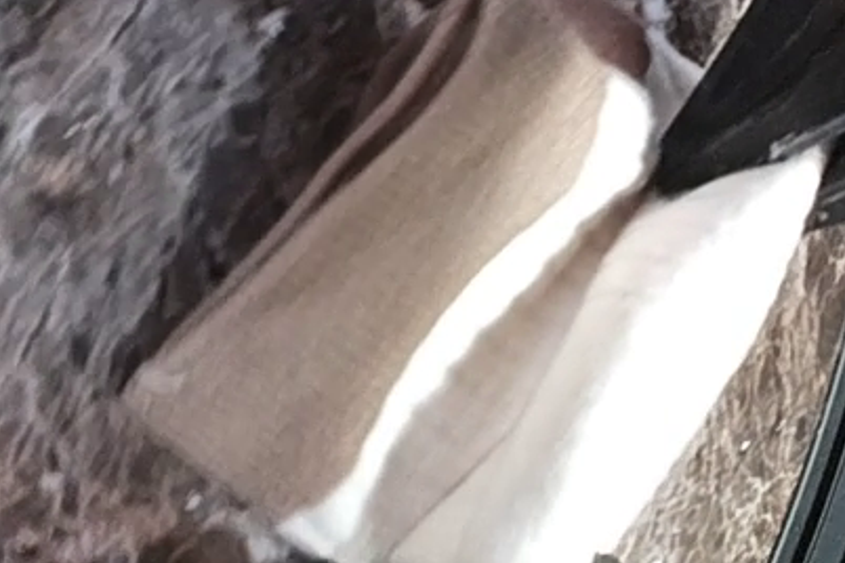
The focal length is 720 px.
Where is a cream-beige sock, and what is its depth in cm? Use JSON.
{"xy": [421, 311], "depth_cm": 8.8}
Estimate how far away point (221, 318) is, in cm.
8.7
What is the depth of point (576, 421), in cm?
8.5
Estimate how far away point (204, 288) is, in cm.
8.8
